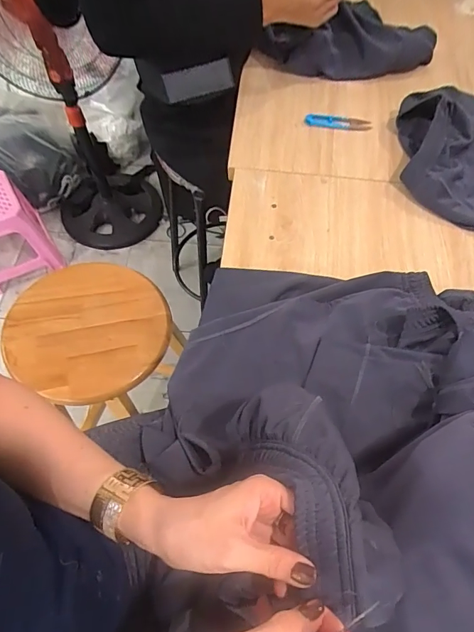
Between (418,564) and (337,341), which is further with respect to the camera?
(337,341)

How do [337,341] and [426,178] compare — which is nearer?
[337,341]

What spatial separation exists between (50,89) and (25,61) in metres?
0.079

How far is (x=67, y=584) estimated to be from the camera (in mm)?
298

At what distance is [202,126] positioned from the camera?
2.943 ft

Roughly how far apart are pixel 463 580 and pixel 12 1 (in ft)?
4.844

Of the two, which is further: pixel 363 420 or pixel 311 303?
pixel 311 303

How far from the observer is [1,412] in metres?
0.329

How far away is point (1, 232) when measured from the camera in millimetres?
1404

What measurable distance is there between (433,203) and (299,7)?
0.373 metres

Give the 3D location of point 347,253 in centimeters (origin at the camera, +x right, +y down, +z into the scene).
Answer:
(17.6, -9.0, 64.6)

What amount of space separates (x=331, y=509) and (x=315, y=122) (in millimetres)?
714

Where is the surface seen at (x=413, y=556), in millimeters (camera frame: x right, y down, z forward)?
(140, 191, 286)

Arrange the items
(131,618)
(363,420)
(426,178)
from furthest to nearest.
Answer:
1. (426,178)
2. (363,420)
3. (131,618)

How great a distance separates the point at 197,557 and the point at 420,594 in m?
0.175

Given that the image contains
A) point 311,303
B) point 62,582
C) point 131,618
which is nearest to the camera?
point 62,582

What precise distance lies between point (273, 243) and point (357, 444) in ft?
1.126

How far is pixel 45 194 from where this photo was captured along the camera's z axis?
165.8 centimetres

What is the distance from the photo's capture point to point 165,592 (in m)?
0.371

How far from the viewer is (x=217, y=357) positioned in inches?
20.73

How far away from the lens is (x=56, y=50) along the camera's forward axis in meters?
1.246

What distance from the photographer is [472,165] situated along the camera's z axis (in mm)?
677

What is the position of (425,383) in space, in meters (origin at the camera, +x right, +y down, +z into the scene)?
(0.216, 0.080, 0.441)
